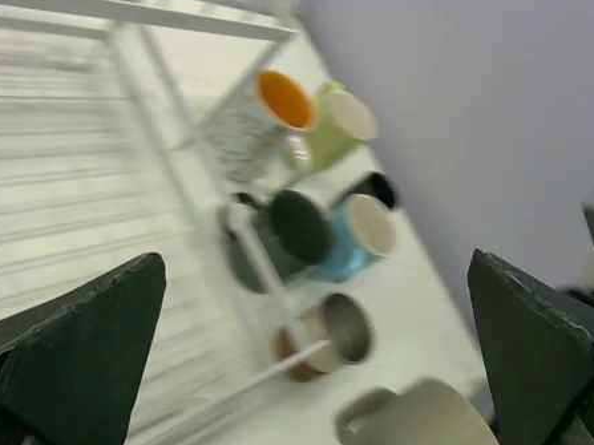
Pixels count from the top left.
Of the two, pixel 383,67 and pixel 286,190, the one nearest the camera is pixel 286,190.
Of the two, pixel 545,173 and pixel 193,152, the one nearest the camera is pixel 193,152.
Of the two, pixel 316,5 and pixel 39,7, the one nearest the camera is pixel 39,7.
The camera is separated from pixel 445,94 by 0.842 m.
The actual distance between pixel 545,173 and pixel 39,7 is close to 0.693 m.
